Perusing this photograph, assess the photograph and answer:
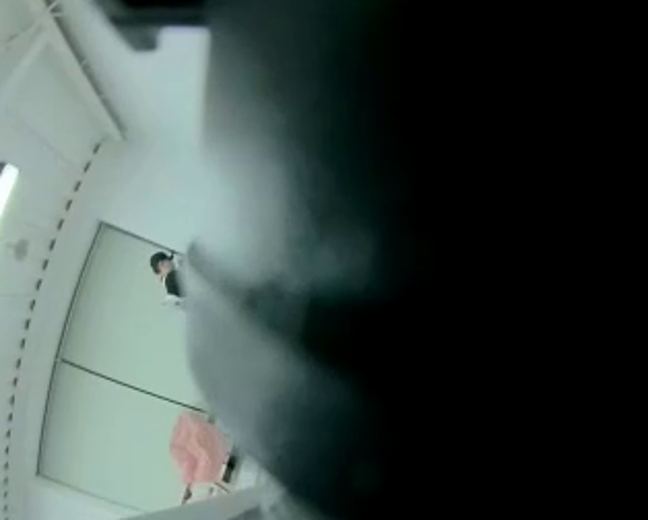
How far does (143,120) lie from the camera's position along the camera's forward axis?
119.90 inches

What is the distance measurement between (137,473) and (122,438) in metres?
0.513

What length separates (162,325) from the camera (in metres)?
3.477

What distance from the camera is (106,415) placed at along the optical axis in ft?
10.102

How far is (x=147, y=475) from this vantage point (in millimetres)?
3111

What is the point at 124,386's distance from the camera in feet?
10.556

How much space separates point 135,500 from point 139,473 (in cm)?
41.9

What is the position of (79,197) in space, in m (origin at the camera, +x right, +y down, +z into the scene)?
(-2.823, -0.845, 3.255)

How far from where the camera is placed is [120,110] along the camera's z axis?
2.970 metres

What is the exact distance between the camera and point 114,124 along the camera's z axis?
3272mm

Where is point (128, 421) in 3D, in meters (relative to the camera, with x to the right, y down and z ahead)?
(-2.440, 1.842, 3.166)

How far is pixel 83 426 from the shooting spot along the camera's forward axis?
2.951 m

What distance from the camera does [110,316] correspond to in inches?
129.62

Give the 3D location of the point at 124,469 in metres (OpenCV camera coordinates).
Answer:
(-2.604, 2.469, 3.028)

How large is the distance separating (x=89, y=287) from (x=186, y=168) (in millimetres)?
1787
